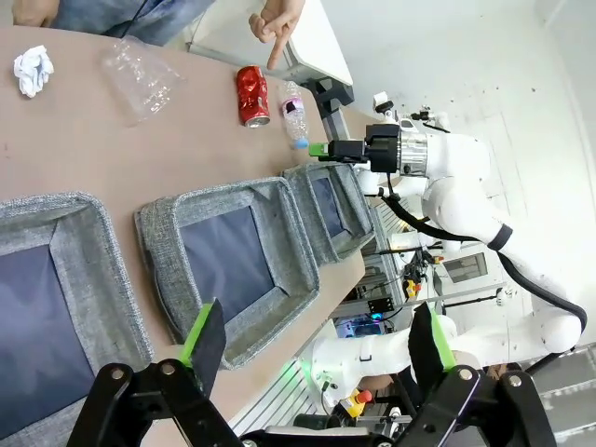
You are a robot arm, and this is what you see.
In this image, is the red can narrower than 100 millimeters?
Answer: Yes
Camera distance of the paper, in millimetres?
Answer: 256
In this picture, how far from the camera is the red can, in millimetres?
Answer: 642
